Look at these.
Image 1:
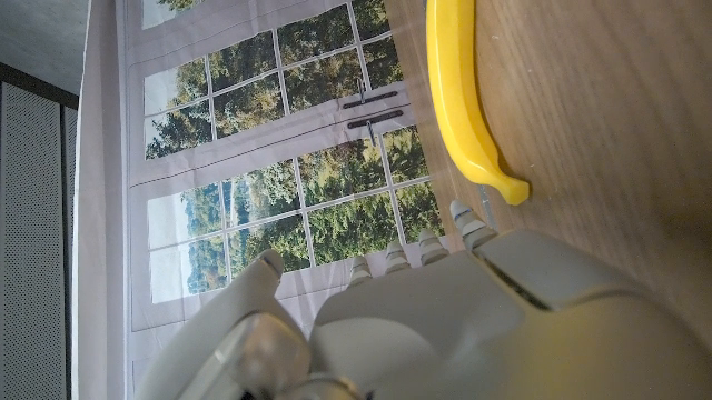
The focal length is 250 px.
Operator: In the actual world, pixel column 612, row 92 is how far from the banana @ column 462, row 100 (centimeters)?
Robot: The segment joining pixel column 612, row 92 and the banana @ column 462, row 100 has a length of 11.5 centimetres.
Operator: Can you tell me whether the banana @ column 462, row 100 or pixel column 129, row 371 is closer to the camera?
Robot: Of the banana @ column 462, row 100 and pixel column 129, row 371, the camera is closer to the banana @ column 462, row 100.
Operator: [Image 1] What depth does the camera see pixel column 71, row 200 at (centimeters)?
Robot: Measured from the camera, pixel column 71, row 200 is 110.4 centimetres away.
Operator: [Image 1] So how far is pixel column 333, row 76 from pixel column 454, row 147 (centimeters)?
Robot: The real-world distance between pixel column 333, row 76 and pixel column 454, row 147 is approximately 46.2 centimetres.
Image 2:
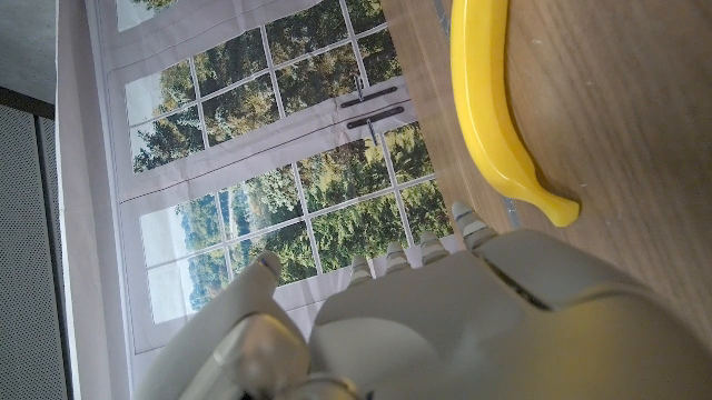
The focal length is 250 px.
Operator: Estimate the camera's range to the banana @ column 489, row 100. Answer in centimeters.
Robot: The banana @ column 489, row 100 has a depth from the camera of 18.6 centimetres.
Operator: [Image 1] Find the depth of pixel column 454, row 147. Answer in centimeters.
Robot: The image puts pixel column 454, row 147 at a depth of 21.3 centimetres.
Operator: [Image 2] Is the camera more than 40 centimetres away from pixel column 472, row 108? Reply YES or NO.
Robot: NO.
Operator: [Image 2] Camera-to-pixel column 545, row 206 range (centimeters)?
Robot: Relative to the camera, pixel column 545, row 206 sits at a depth of 16.2 centimetres.
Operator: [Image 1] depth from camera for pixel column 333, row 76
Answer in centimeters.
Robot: From where the picture was taken, pixel column 333, row 76 is about 58.9 centimetres away.
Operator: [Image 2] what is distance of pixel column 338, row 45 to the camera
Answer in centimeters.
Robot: As far as I can tell, pixel column 338, row 45 is 56.7 centimetres from the camera.
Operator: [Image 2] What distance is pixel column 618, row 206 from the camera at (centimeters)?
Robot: The camera is separated from pixel column 618, row 206 by 12.8 centimetres.
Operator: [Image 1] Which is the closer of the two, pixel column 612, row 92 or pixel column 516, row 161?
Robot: Measured from the camera, the closer of pixel column 612, row 92 and pixel column 516, row 161 is pixel column 612, row 92.
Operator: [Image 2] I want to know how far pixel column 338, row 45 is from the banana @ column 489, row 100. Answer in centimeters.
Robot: The distance separating pixel column 338, row 45 and the banana @ column 489, row 100 is roughly 48.4 centimetres.
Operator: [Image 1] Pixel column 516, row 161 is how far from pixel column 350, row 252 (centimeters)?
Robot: The direct distance between pixel column 350, row 252 and pixel column 516, row 161 works out to 39.2 centimetres.
